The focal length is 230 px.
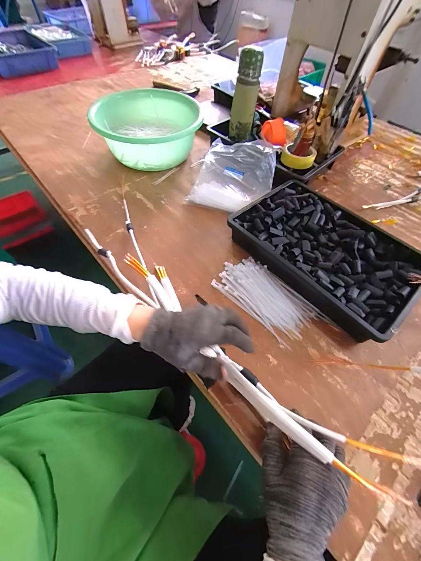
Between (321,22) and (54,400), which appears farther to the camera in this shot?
(321,22)

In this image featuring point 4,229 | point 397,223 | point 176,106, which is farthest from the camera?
point 4,229

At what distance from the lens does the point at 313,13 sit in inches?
25.23

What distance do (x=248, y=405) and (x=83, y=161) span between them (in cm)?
78.9

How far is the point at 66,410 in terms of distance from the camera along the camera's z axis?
16.23 inches

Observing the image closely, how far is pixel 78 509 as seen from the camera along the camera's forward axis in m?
0.324

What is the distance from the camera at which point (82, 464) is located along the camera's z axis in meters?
0.364

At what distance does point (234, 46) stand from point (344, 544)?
2108mm

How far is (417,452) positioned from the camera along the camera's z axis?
339 millimetres

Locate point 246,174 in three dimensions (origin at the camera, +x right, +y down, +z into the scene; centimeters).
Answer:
(9.7, -28.7, 63.0)

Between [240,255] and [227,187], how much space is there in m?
0.206

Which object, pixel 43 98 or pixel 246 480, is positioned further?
pixel 43 98

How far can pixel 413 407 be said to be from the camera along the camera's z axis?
14.66 inches

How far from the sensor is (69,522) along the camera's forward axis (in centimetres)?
31.1

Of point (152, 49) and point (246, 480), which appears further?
point (152, 49)

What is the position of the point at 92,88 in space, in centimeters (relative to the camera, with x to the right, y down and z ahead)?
(-49.5, -80.2, 97.6)

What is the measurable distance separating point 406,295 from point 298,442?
335 mm

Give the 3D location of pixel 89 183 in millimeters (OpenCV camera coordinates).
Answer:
(-342, -274, 659)

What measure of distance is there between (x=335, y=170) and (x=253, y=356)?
0.681 m

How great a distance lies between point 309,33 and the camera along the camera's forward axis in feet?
2.255

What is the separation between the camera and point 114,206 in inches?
23.89

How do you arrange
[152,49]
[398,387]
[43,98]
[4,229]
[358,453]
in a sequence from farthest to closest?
1. [4,229]
2. [152,49]
3. [43,98]
4. [398,387]
5. [358,453]

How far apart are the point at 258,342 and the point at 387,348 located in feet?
0.771
